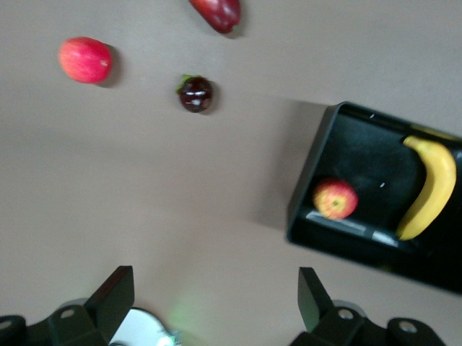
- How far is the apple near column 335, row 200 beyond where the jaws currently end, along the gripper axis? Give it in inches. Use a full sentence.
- Looking down the gripper's axis, the fingertips are behind the apple near column 335, row 200 by 12.2in.
